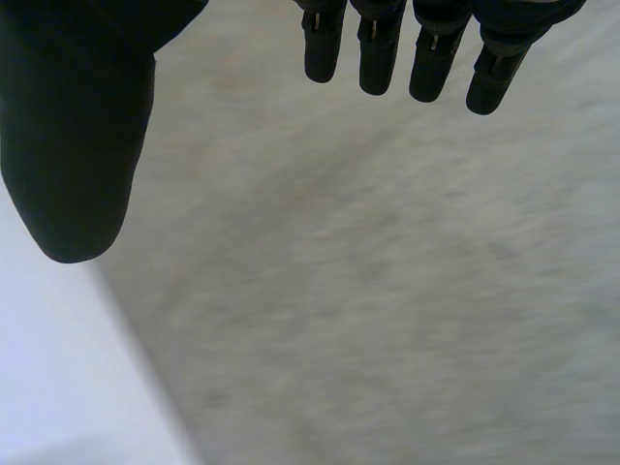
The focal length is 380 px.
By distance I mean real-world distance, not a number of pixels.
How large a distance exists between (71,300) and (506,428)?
0.650 m

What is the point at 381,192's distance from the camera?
2.131 feet

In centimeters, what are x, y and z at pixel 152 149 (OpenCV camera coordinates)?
(-29.5, -15.3, 72.8)

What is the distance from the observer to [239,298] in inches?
24.56

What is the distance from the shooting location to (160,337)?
24.41 inches

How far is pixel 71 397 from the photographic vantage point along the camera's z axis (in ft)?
1.412

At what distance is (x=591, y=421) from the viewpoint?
0.516 meters

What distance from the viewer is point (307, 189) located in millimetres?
667

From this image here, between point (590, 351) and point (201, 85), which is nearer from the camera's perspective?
point (590, 351)

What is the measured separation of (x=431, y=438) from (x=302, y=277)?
296mm

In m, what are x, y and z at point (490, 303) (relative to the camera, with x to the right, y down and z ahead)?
(0.279, 0.113, 0.576)

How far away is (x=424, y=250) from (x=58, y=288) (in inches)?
22.00

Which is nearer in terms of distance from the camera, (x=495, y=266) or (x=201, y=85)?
(x=495, y=266)

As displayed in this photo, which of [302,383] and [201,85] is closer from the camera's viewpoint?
[302,383]

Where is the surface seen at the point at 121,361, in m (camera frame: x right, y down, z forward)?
(-0.279, 0.199, 0.570)

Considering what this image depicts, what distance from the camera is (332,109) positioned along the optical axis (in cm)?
70.8

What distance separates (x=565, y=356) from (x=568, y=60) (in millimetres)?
519

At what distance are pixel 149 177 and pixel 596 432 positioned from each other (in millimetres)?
804

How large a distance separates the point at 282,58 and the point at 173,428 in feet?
2.246

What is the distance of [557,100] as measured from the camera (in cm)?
66.3

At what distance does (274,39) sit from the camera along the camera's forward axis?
2.536 feet
